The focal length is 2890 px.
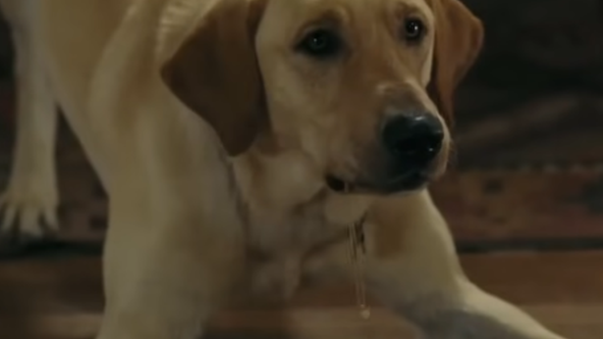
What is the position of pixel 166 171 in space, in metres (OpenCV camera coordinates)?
(-0.14, 0.00, 3.07)

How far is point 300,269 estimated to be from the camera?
126 inches

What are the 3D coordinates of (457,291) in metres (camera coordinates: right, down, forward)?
(0.18, 0.14, 3.28)

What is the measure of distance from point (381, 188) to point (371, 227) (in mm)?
454

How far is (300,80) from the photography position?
2.80m

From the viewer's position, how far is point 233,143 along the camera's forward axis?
9.41 feet

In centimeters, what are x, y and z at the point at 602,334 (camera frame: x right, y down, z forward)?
(37, 20, 358)

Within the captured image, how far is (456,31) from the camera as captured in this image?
3063mm

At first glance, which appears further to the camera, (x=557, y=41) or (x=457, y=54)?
(x=557, y=41)

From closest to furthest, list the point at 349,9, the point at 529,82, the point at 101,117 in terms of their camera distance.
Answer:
the point at 349,9
the point at 101,117
the point at 529,82

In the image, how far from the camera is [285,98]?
283 centimetres

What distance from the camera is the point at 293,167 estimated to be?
2.97 meters

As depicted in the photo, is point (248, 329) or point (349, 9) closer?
point (349, 9)

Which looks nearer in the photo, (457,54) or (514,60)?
(457,54)

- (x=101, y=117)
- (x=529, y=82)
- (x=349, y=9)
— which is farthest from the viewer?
(x=529, y=82)

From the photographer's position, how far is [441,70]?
3046mm

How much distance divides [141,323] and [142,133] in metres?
0.27

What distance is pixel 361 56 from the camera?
9.11 feet

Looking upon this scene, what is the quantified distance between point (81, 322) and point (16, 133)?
2.86ft

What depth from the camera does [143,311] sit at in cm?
302

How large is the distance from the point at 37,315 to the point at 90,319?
2.7 inches

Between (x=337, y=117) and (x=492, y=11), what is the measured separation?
302 centimetres

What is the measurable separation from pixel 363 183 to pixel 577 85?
2356mm
